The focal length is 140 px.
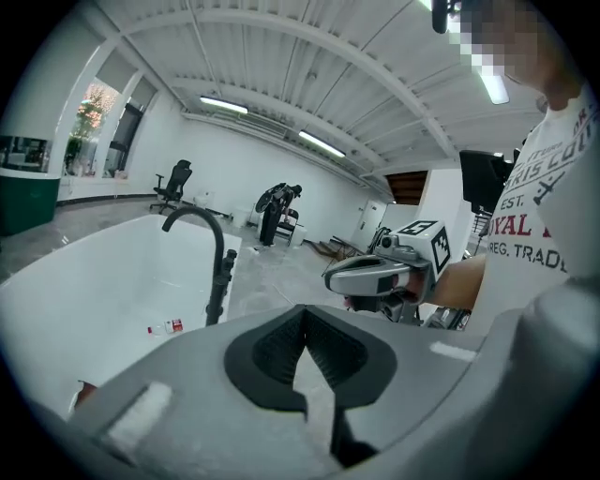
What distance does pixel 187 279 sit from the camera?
2.802 feet

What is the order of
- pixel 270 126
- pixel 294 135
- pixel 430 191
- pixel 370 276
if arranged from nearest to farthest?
pixel 370 276 < pixel 430 191 < pixel 270 126 < pixel 294 135

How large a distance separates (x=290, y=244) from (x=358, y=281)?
369.6cm

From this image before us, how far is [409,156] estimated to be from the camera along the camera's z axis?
2335mm

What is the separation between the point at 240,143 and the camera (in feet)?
11.234

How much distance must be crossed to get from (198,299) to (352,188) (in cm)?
507.8

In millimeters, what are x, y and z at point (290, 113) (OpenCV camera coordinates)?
(-228, -2452, 2299)

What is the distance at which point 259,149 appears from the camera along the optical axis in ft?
11.830

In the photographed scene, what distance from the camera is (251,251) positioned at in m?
2.388

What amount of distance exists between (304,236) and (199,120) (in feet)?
15.316

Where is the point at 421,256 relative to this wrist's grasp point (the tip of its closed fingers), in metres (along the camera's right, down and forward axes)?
(0.152, -0.026, 0.045)

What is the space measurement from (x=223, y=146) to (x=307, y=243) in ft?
12.960

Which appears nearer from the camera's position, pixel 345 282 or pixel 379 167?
pixel 345 282

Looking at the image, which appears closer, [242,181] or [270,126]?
[270,126]

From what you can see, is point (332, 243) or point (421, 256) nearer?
point (421, 256)

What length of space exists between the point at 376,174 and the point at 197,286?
4.445m

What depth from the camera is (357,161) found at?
3618mm

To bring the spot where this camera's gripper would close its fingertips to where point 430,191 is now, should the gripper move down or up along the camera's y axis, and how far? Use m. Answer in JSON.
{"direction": "up", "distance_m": 0.907}

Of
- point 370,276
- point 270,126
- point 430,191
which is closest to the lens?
point 370,276

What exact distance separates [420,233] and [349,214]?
16.591 feet

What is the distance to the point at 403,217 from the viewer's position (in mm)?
2917

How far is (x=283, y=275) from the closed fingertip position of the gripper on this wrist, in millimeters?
1987

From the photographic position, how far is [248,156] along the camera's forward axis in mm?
3585

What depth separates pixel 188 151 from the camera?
3.045 m

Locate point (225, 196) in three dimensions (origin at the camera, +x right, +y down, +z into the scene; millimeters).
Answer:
(-2199, -1157, 3722)

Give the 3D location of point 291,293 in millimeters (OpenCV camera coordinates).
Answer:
(-125, 689, 1613)

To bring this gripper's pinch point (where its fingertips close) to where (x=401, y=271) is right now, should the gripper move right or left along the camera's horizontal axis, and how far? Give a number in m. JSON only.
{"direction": "right", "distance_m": 0.115}
